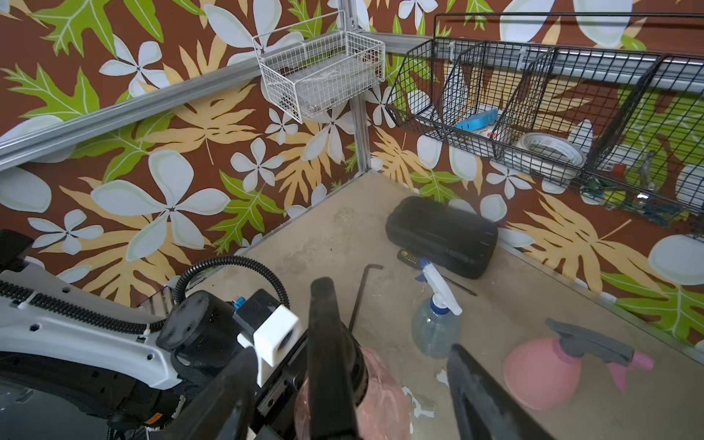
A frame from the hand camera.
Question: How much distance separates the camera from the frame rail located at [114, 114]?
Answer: Roughly 43.9 cm.

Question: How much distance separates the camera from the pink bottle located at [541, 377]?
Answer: Roughly 35.2 cm.

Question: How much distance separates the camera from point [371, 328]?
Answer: Roughly 52.8 cm.

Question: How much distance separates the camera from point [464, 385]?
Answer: Roughly 8.1 cm.

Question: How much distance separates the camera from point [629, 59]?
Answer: Roughly 31.2 cm.

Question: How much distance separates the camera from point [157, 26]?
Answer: Roughly 44.6 cm.

